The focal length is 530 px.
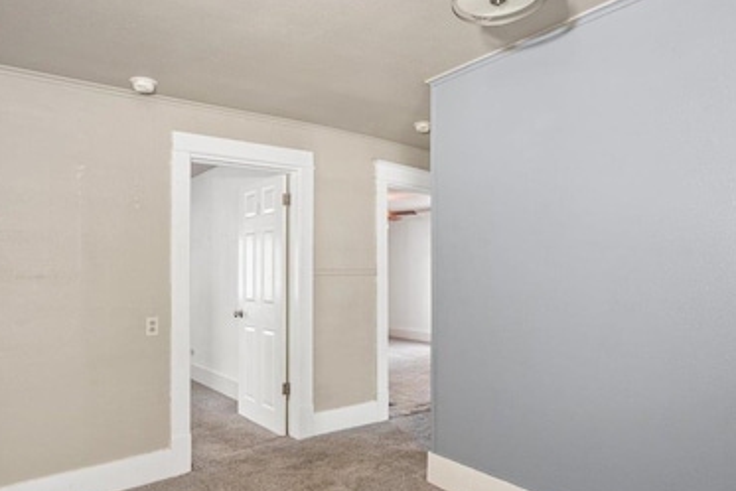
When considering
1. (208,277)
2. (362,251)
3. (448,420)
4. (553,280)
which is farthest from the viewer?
(208,277)

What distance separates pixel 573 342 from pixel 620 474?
587 mm

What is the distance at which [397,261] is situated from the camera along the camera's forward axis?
10.5 m

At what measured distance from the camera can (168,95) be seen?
10.9ft

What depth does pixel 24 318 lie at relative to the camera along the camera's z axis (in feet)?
9.24

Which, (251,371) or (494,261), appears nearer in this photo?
(494,261)

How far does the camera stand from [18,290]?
281 centimetres

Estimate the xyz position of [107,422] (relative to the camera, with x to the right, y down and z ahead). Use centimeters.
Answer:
(-154, 105, 303)

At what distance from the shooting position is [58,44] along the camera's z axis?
256cm

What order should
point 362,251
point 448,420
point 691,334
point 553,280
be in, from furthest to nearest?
point 362,251
point 448,420
point 553,280
point 691,334

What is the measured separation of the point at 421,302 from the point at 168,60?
7769mm

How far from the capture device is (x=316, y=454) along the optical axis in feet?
11.6

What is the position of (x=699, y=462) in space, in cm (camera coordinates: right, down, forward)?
(128, 84, 199)

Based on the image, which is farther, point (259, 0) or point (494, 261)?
point (494, 261)

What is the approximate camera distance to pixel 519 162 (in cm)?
269

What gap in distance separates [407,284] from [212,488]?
7.53 metres

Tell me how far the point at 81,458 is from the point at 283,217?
203 centimetres

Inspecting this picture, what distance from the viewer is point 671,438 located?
6.78 feet

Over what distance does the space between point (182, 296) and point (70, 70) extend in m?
1.41

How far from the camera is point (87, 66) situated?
111 inches

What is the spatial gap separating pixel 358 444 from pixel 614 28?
2.98 meters

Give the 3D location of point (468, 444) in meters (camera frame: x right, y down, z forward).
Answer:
(0.55, 1.11, 2.85)

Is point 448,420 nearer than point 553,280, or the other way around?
point 553,280
